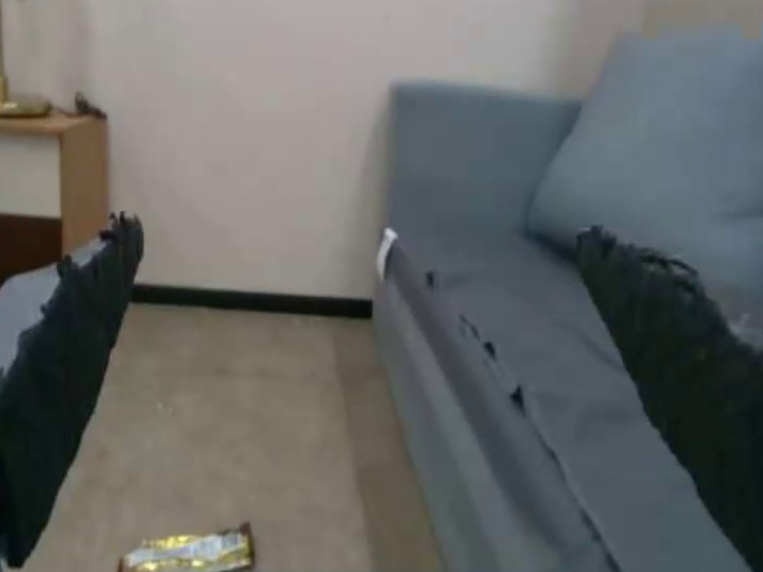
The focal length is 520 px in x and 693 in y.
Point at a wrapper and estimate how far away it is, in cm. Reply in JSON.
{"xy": [185, 552], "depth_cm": 84.5}
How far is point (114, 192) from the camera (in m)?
1.575
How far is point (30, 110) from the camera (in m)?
1.277
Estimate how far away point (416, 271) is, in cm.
104.9
